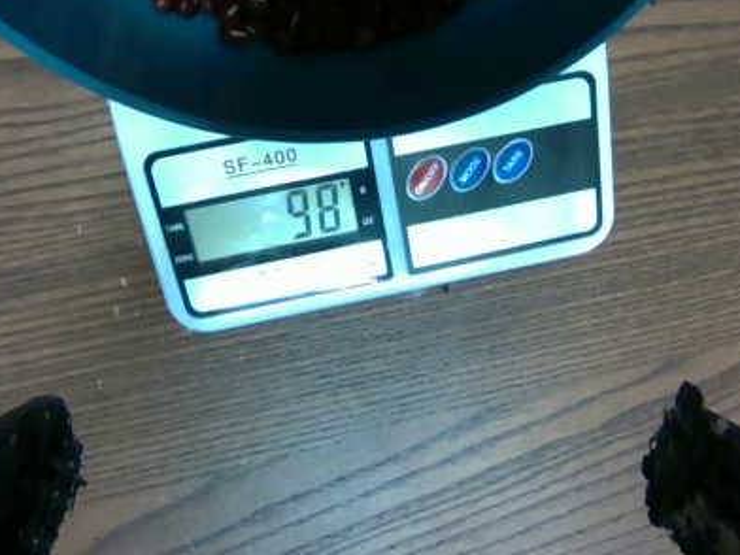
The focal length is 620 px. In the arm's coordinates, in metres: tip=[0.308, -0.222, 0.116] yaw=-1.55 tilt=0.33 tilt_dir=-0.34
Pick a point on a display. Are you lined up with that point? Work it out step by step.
Display: pixel (274, 219)
Going straight down, the gripper lands at: (336, 270)
Error right in the image ≈ -0.020 m
Error up in the image ≈ 0.017 m
Image right, in the arm's axes = (cos(yaw), sin(yaw)) = (cos(-1.55), sin(-1.55)) = (0.021, -1.000)
Image up, in the arm's axes = (-sin(yaw), cos(yaw)) = (1.000, 0.021)
Move = error right × image right + error up × image up = -0.020 × (0.021, -1.000) + 0.017 × (1.000, 0.021) = (0.017, 0.020) m
Target = tip + move = (0.308, -0.222) + (0.017, 0.020) = (0.325, -0.202) m
Distance to move = √(0.017² + 0.020²) = 0.026 m
Lined up (within 0.02 m)? 0.026 ≥ 0.02, so no
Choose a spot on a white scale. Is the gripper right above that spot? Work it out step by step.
White scale: pixel (499, 225)
Going straight down, the gripper lands at: (336, 270)
Error right in the image ≈ 0.054 m
Error up in the image ≈ 0.015 m
Image right, in the arm's axes = (cos(yaw), sin(yaw)) = (cos(-1.55), sin(-1.55)) = (0.021, -1.000)
Image up, in the arm's axes = (-sin(yaw), cos(yaw)) = (1.000, 0.021)
Move = error right × image right + error up × image up = 0.054 × (0.021, -1.000) + 0.015 × (1.000, 0.021) = (0.016, -0.054) m
Target = tip + move = (0.308, -0.222) + (0.016, -0.054) = (0.324, -0.276) m
Distance to move = √(0.016² + (-0.054)²) = 0.056 m
Lined up (within 0.02 m)? 0.056 ≥ 0.02, so no
